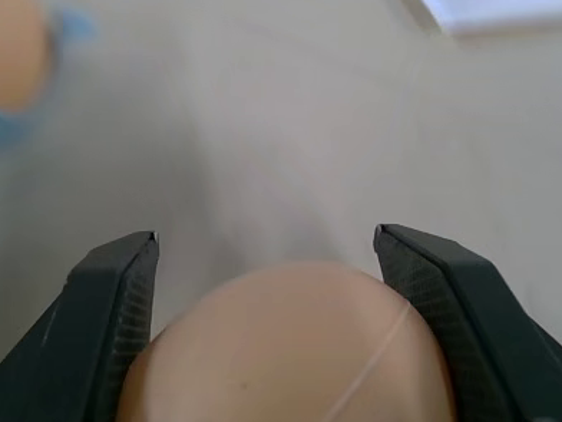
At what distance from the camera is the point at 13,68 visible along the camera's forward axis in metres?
0.13

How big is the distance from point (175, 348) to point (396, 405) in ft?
0.09

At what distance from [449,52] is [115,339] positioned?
0.541ft

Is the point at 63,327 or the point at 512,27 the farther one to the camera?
the point at 512,27

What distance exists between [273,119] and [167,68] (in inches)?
1.58

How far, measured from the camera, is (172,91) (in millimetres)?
170

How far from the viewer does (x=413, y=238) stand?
90 millimetres

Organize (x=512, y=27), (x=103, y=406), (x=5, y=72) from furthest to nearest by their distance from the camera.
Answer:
(x=512, y=27)
(x=5, y=72)
(x=103, y=406)

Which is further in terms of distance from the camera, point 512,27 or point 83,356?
point 512,27

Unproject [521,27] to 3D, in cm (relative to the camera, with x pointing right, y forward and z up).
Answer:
(8.6, 20.8, 6.5)

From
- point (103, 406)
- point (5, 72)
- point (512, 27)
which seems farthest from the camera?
point (512, 27)

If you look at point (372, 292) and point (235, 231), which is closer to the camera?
point (372, 292)

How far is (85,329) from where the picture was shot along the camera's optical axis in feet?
0.21

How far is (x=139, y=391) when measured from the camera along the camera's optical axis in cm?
6.7

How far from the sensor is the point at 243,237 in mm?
136

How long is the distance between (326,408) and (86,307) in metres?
0.03

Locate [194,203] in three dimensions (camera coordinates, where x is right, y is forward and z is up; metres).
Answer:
(-0.022, 0.142, 0.002)

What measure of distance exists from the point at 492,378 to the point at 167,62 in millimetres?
146

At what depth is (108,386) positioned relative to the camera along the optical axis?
6.3cm

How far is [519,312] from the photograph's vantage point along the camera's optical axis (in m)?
0.07

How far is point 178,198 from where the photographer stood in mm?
142

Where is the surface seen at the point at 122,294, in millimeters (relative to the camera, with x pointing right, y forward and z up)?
(-20, 71, -11)
